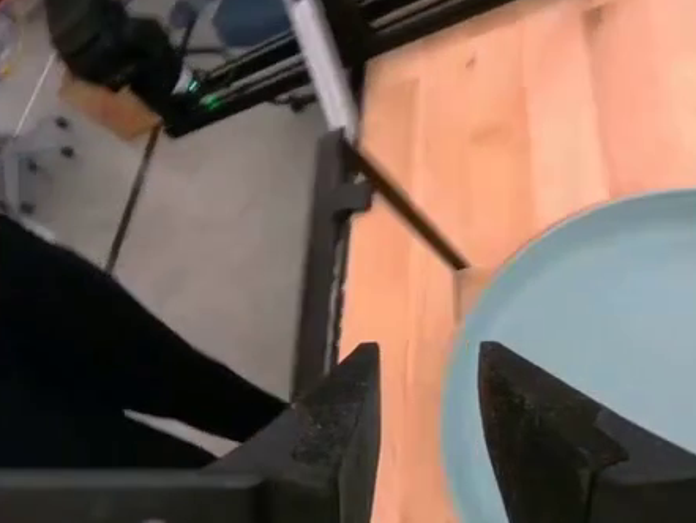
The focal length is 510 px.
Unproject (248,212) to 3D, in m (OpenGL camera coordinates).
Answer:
(-0.360, 0.178, -1.917)

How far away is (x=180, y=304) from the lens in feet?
6.206

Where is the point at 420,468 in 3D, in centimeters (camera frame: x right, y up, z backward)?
(4.4, -12.5, -30.4)

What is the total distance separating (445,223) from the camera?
370mm

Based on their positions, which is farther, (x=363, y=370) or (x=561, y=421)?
(x=363, y=370)

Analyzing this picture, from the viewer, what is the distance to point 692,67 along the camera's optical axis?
317mm

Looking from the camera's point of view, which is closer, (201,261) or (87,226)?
(201,261)

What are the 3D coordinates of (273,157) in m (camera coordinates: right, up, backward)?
(-0.276, 0.393, -1.977)

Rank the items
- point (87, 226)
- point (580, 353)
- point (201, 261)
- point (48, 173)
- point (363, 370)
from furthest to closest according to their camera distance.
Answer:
point (48, 173)
point (87, 226)
point (201, 261)
point (580, 353)
point (363, 370)

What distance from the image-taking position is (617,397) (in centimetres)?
22.8

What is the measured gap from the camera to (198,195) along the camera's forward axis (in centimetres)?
214.4

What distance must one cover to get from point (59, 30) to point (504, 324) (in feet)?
1.679

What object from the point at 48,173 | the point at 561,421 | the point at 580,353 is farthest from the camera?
the point at 48,173

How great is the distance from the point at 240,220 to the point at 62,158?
1.759m

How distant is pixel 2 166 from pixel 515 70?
357.8cm

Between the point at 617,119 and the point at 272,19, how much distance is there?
1.298 m

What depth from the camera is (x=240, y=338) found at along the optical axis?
164.0cm

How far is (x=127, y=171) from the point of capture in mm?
2581

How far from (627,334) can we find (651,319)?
0.012 metres

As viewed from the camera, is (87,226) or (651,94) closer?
(651,94)

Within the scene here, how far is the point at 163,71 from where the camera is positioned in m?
0.575

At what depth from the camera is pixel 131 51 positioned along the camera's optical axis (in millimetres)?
533

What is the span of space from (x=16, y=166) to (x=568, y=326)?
364.8 centimetres
